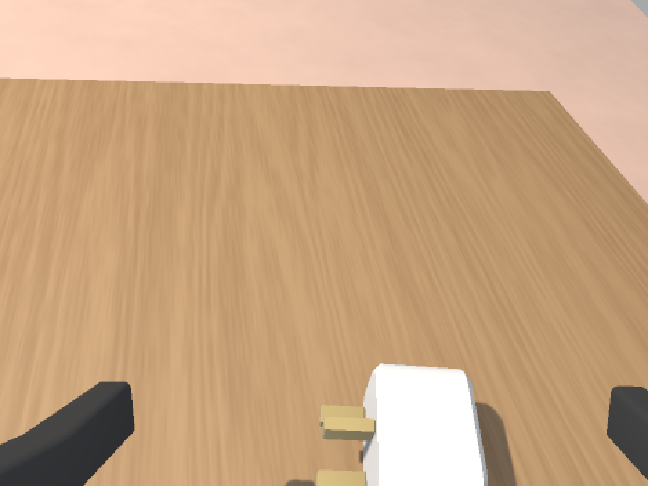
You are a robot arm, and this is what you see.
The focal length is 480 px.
Operator: The point at x=94, y=332 — depth?
Robot: 7.4 inches
Operator: Determine the distance from the plug seen at x=411, y=446 to the point at x=100, y=327.
Robot: 5.0 inches
Operator: What depth does the camera see the plug seen at x=411, y=446 at?
Robot: 5.3 inches
Operator: Give me the range from the camera to the point at x=579, y=116.
Robot: 13.7 inches
Operator: For this image, is the point at x=355, y=112 less than 7 inches away from the camera? Reply YES or NO.
Robot: NO
Operator: What is the distance between the point at x=579, y=116 and the point at x=235, y=314, measured point to point?
Robot: 11.9 inches
Operator: Next: the point at x=73, y=91 or the point at x=257, y=229, which is closer to the camera?
Robot: the point at x=257, y=229
